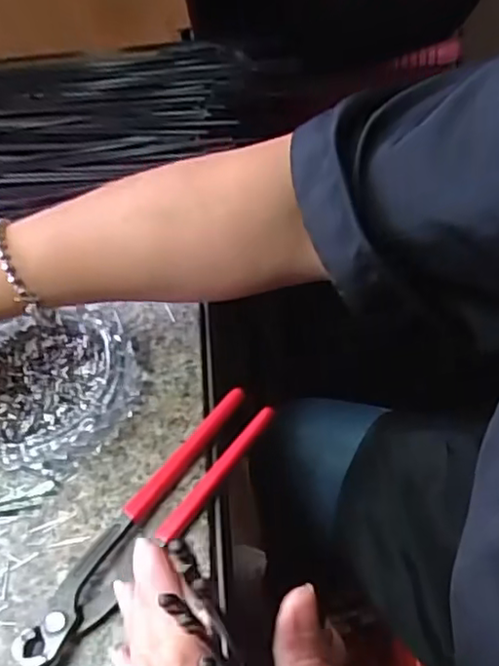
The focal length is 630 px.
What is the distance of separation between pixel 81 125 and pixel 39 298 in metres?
0.305

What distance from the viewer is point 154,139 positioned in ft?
1.994

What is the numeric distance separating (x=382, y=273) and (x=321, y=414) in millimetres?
267

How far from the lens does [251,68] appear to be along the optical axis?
63.7 cm

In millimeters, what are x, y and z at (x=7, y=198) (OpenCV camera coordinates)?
(-202, -107, 595)

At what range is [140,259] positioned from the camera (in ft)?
1.182

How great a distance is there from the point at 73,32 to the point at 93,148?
0.187 m

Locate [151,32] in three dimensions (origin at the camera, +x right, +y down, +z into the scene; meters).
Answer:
(-0.094, -0.293, 0.725)

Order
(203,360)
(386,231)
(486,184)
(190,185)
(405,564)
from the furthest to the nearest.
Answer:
(405,564) → (203,360) → (190,185) → (386,231) → (486,184)

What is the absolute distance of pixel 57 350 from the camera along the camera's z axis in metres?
0.455

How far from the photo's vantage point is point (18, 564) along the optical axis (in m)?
0.378

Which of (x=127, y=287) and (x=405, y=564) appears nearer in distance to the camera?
(x=127, y=287)

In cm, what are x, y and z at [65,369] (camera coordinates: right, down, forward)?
(-12.2, 2.8, 44.7)

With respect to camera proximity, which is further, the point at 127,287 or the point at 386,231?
the point at 127,287

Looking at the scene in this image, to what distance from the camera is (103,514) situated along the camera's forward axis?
388mm

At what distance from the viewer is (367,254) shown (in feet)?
1.031

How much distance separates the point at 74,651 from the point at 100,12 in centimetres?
60.6

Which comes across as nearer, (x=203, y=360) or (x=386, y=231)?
(x=386, y=231)

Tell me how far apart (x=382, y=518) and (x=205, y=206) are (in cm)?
30.7

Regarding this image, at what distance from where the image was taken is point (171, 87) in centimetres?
63.9

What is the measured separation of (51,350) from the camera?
45.6 cm

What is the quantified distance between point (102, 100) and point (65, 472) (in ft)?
1.217

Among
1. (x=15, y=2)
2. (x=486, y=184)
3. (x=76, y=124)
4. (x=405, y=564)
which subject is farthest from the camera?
(x=15, y=2)
